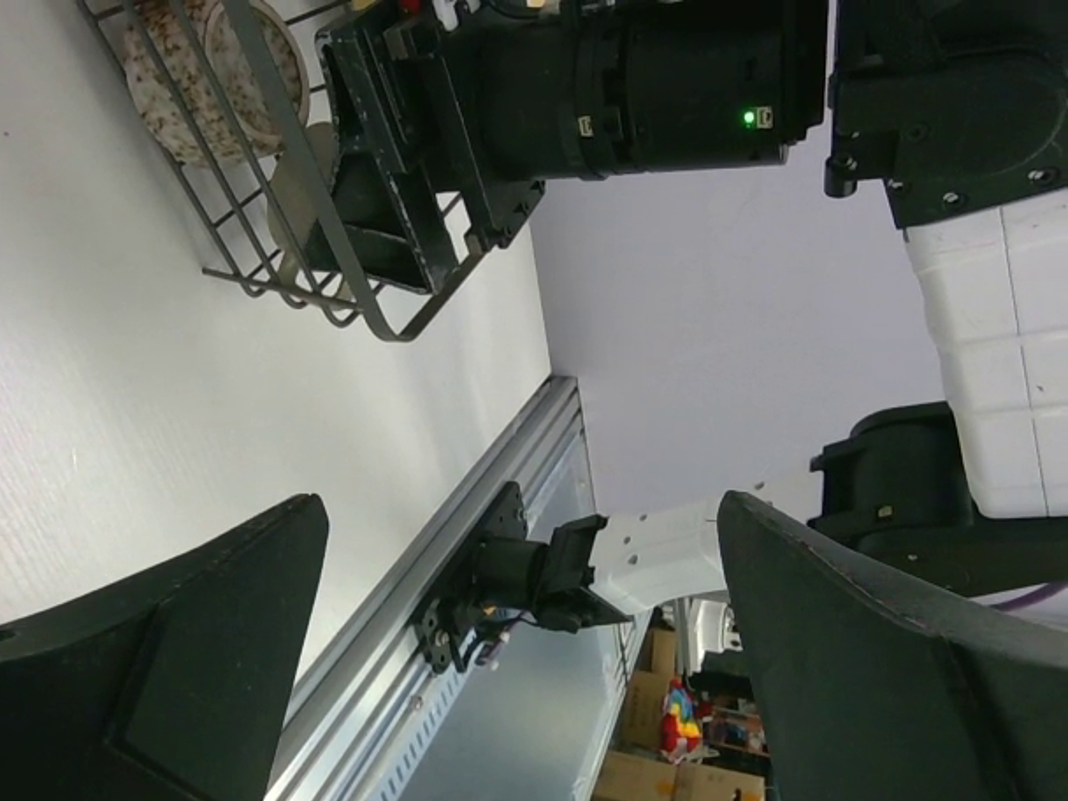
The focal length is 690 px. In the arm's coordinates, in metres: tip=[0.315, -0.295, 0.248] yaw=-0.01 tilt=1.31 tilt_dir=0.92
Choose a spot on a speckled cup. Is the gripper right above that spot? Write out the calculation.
Speckled cup: at (180, 81)
Where the gripper would land: left of the picture
Gap right in the picture ≈ 0.055 m
Gap up in the picture ≈ 0.161 m
Picture right, in the arm's axes = (cos(yaw), sin(yaw)) = (cos(-0.01), sin(-0.01)) = (1.000, -0.010)
Picture up, in the arm's axes = (-sin(yaw), cos(yaw)) = (0.010, 1.000)
Move = gap right × picture right + gap up × picture up = 0.055 × (1.000, -0.010) + 0.161 × (0.010, 1.000) = (0.057, 0.160) m
New position = tip + move = (0.315, -0.295) + (0.057, 0.160) = (0.372, -0.135) m
Distance to move = √(0.057² + 0.160²) = 0.170 m
Lined up (within 0.02 m)? 0.170 ≥ 0.02, so no
